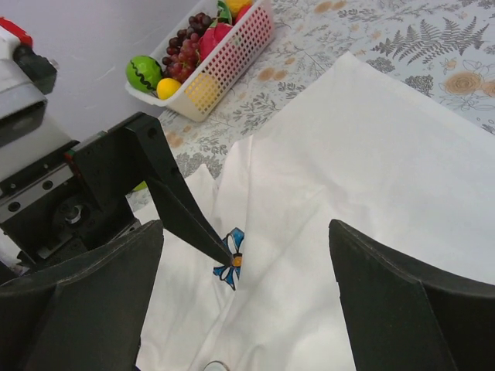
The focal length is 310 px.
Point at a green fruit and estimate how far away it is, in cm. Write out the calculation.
Position in the image: (143, 71)
Endpoints: (126, 74), (161, 74)
Size in the image = 161 − 126 = 35 px
Actual size ≈ 7.7 cm
Distance from the camera = focal length × actual size / size in the image = 310 × 7.7 / 35 = 68.2 cm
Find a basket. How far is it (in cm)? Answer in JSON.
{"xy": [210, 81], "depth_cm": 60.9}
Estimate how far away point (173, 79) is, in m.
0.680
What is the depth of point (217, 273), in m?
0.428
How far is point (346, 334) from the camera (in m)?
0.295
